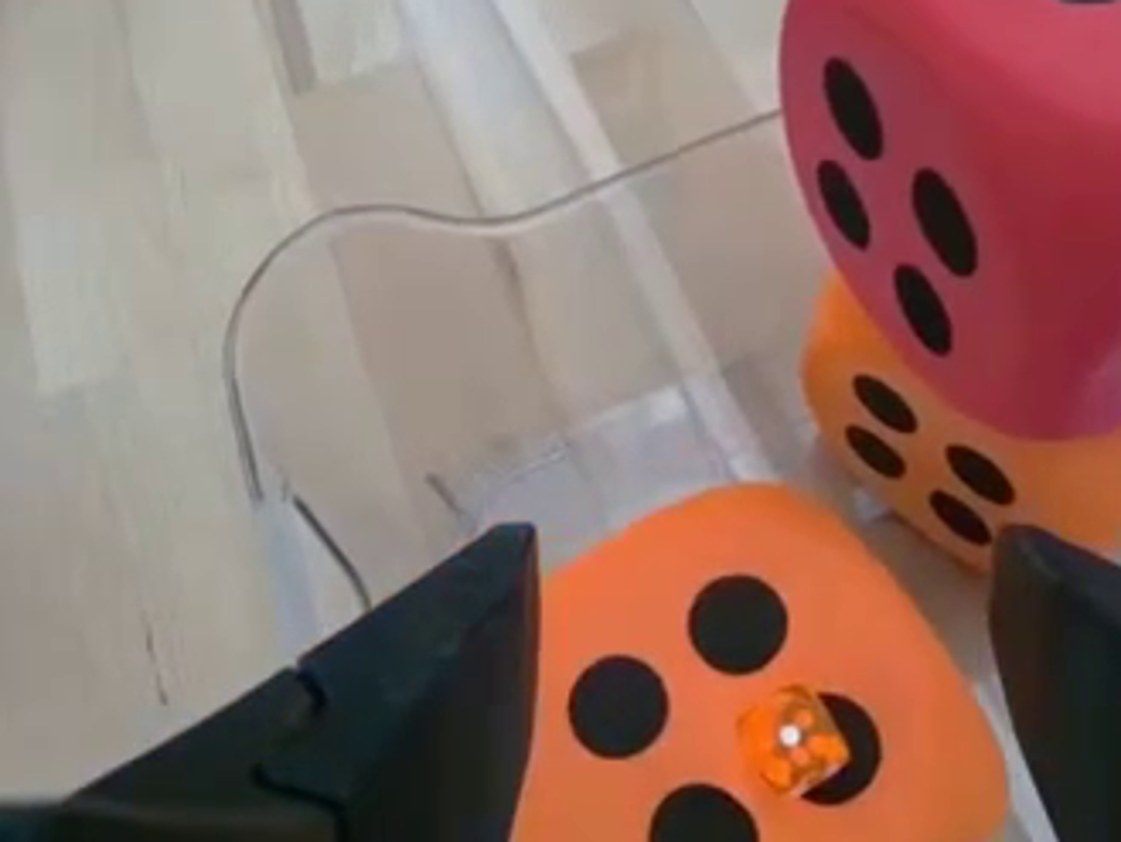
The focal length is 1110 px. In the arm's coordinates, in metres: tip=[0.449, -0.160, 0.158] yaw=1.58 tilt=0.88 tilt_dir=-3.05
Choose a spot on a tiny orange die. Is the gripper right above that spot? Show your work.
Tiny orange die: at (788, 744)
Spot straight below the gripper: (786, 752)
Offset right in the image ≈ 0.001 m
Offset up in the image ≈ 0.001 m
Image right, in the arm's axes = (cos(yaw), sin(yaw)) = (cos(1.58), sin(1.58)) = (-0.009, 1.000)
Image up, in the arm's axes = (-sin(yaw), cos(yaw)) = (-1.000, -0.009)
Move = offset right × image right + offset up × image up = 0.001 × (-0.009, 1.000) + 0.001 × (-1.000, -0.009) = (-0.001, 0.001) m
New position = tip + move = (0.449, -0.160) + (-0.001, 0.001) = (0.448, -0.159) m
Distance to move = √((-0.001)² + 0.001²) = 0.001 m
Lined up (within 0.02 m)? 0.001 < 0.02, so yes
